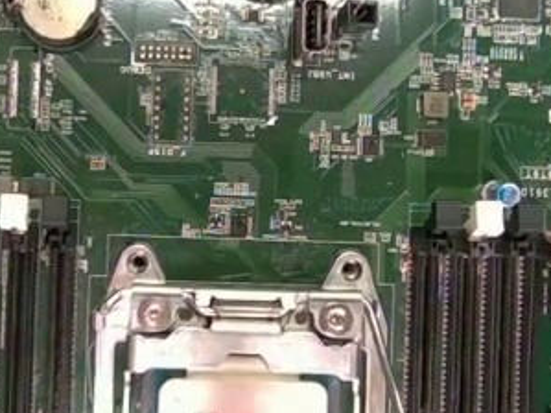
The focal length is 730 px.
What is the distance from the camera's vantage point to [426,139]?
0.199m

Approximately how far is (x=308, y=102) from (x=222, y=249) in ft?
0.148

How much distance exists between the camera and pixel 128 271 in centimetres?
18.6

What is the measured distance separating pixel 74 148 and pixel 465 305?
109mm

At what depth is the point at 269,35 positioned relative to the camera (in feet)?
0.635

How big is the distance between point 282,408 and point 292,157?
6.4 centimetres

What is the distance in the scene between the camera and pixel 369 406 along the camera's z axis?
195 mm

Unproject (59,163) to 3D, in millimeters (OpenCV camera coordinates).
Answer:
(-56, -11, 185)

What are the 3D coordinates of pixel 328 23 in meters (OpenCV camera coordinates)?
(0.013, -0.045, 0.182)

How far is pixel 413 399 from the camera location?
196mm

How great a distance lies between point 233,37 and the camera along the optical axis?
0.630 ft

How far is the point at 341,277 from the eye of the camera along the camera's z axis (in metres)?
0.195

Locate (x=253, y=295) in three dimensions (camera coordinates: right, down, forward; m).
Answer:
(-0.006, 0.023, 0.187)

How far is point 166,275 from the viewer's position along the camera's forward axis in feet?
0.620

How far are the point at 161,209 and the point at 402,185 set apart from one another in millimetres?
64

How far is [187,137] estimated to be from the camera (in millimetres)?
190

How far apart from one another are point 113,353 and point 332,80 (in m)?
0.091

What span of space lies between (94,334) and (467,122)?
113 mm
